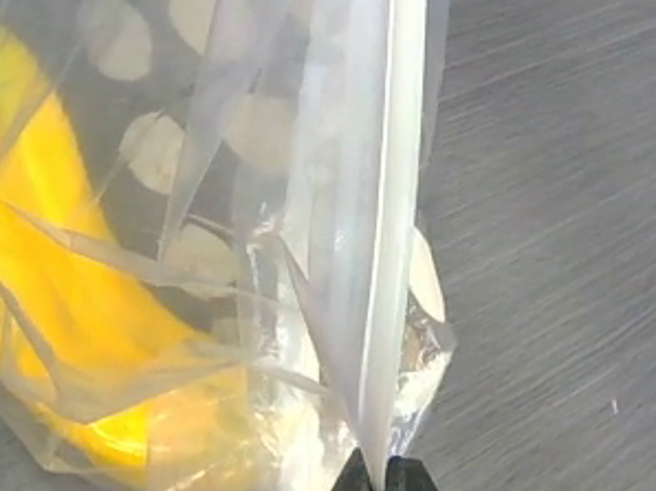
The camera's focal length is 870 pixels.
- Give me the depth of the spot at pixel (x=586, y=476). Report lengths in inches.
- That's 17.5 inches.
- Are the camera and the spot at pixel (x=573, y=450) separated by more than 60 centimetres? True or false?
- False.
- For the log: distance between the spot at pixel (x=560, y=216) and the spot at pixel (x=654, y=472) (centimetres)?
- Close to 15.6 centimetres.
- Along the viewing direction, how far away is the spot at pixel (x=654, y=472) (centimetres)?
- The camera is 46.9 centimetres from the spot at pixel (x=654, y=472).
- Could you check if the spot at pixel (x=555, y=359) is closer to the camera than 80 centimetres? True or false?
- True.
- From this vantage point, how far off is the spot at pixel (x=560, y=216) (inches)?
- 18.5 inches or so.
